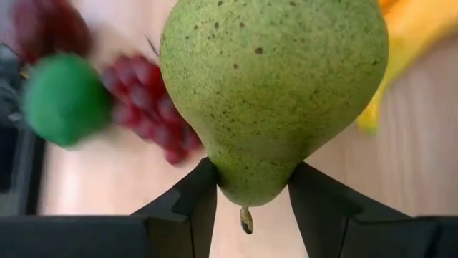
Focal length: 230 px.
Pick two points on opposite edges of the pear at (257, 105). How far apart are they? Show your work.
Actual span: about 5.9 cm
Opposite edges: (175, 105), (366, 105)
Span in pixels = 366 - 175 = 191 px
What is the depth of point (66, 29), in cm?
24.5
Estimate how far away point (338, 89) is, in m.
0.060
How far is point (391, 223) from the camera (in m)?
0.045
